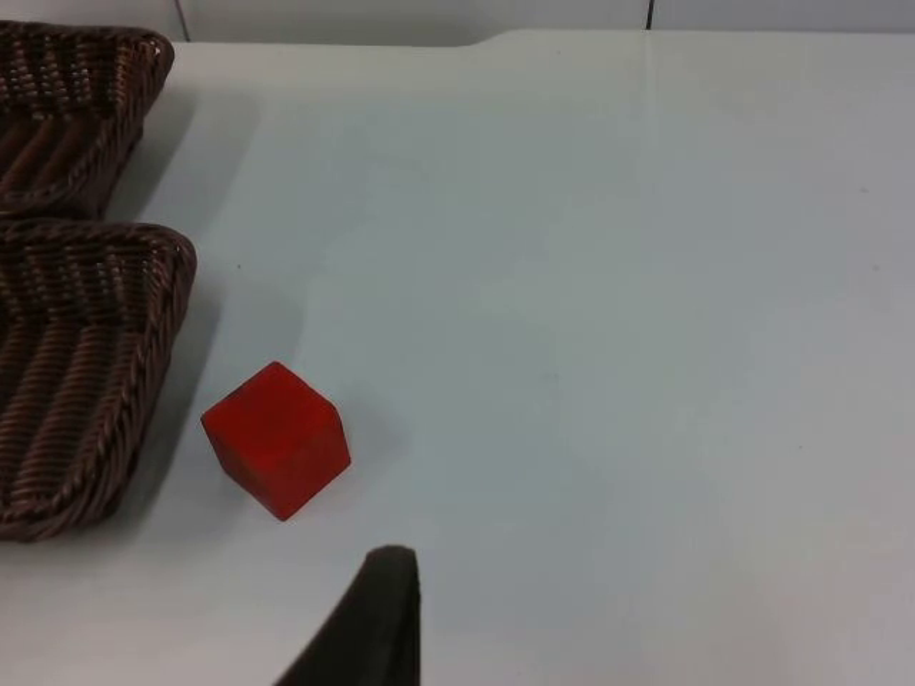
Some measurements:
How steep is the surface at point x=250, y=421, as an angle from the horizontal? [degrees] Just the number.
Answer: 2
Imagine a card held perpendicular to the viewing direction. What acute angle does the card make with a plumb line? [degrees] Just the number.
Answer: 49
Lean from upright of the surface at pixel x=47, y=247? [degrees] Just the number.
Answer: 19
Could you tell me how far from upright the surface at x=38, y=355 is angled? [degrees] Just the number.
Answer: 89
